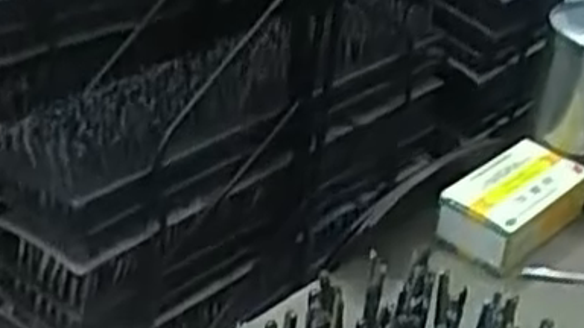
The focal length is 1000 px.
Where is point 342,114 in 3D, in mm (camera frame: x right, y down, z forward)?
(58, -56, 1126)

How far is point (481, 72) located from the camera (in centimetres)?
125.0

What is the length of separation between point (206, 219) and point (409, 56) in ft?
1.067

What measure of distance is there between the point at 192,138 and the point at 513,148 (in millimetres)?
437

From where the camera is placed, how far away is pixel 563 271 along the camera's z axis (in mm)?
570

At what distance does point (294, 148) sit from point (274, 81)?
0.270 ft

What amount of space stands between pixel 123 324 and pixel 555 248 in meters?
0.518

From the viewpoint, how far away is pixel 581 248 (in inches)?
23.27

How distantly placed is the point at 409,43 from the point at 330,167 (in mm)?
180

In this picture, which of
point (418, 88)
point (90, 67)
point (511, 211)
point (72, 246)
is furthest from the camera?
point (418, 88)

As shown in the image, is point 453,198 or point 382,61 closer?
point 453,198

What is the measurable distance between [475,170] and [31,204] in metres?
0.491

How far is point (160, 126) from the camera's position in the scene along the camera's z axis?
0.932 metres

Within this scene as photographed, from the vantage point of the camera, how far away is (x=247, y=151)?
1050 millimetres

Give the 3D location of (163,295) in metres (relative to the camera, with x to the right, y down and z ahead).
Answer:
(-0.131, 0.135, 1.028)

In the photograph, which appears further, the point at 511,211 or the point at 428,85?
the point at 428,85

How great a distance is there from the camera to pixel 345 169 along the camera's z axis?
1.148 metres

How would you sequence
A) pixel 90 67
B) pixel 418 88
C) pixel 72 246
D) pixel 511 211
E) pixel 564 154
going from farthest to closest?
1. pixel 418 88
2. pixel 90 67
3. pixel 72 246
4. pixel 564 154
5. pixel 511 211

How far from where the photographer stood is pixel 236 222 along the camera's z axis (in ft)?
3.552

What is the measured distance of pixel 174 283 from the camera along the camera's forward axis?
104.8cm

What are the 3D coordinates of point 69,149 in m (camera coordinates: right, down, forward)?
(-0.201, -0.013, 0.916)

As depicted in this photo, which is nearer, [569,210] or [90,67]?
[569,210]

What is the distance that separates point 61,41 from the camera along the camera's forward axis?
1.037 metres
